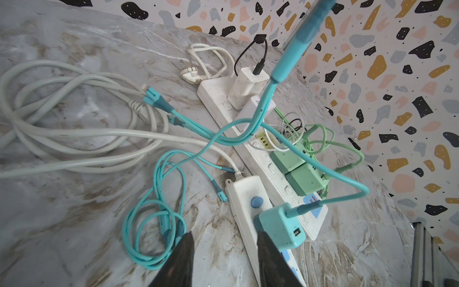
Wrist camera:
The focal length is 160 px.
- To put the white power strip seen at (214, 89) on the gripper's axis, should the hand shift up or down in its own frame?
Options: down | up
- up
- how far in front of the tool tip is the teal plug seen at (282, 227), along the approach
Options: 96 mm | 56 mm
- 56 mm
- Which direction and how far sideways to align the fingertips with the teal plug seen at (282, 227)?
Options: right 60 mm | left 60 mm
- right 60 mm
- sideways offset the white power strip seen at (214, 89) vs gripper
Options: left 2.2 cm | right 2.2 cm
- left 2.2 cm
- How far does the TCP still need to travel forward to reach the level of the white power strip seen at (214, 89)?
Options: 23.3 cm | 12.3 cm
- 23.3 cm
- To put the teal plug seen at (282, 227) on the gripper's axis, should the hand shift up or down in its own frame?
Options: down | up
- down
